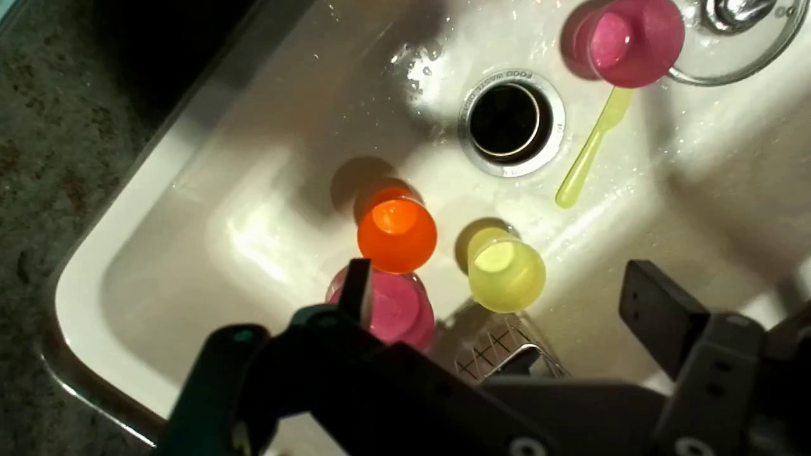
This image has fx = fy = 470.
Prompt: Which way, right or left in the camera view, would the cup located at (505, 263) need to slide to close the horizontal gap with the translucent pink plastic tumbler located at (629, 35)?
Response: Right

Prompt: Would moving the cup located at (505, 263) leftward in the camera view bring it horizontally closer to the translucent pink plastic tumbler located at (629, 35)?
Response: No

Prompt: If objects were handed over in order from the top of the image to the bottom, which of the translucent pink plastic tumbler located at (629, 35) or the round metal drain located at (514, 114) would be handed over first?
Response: The translucent pink plastic tumbler

